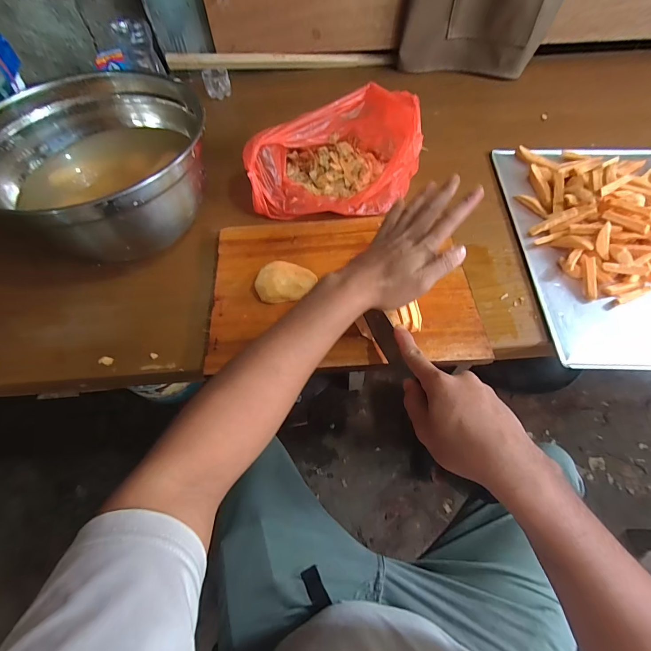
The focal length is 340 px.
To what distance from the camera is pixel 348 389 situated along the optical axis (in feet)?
3.969

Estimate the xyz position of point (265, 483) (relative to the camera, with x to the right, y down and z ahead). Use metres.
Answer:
(-0.108, 0.284, 0.609)

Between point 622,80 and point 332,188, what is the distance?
0.866m

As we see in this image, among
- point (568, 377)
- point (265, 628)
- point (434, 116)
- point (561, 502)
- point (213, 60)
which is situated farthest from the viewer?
point (568, 377)

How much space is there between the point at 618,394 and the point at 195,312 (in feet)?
4.695

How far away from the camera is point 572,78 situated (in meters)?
0.824

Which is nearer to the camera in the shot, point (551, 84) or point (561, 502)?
point (561, 502)

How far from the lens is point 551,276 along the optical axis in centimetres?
50.0

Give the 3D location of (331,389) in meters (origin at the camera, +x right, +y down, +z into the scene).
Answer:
(0.021, 0.228, 1.211)

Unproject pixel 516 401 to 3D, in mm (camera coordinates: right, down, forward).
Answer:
(663, 263, 1173)

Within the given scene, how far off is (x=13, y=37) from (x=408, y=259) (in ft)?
3.980

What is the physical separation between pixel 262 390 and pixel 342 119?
494mm

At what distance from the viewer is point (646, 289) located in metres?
0.488

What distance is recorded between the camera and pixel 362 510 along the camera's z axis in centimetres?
105.1

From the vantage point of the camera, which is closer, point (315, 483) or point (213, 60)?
point (213, 60)

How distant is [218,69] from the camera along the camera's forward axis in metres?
0.793

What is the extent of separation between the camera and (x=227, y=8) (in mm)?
747

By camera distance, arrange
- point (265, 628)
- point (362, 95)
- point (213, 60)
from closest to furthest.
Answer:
point (265, 628) → point (362, 95) → point (213, 60)

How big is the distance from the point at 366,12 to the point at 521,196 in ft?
1.878

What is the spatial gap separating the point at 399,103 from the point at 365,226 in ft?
0.622

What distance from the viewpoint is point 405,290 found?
13.94 inches

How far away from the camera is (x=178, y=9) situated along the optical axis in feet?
2.539
